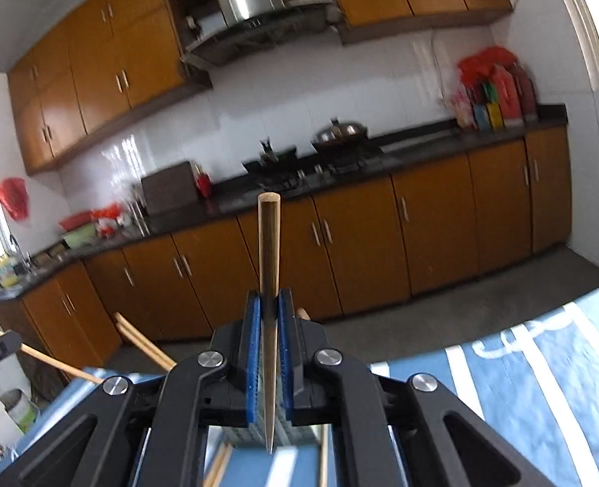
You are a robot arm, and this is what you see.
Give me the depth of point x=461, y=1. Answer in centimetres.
Approximately 110.5 cm.
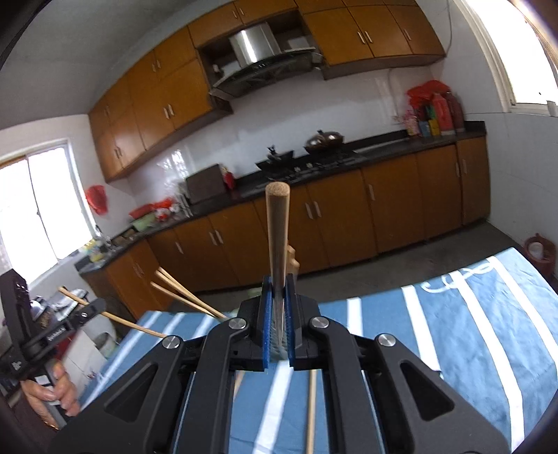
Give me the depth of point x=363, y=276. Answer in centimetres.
Approximately 138.6 cm.
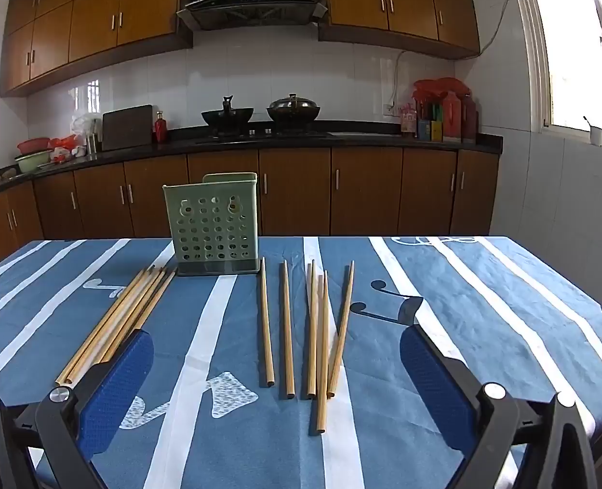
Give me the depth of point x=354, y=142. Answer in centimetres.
Approximately 145.4 cm.
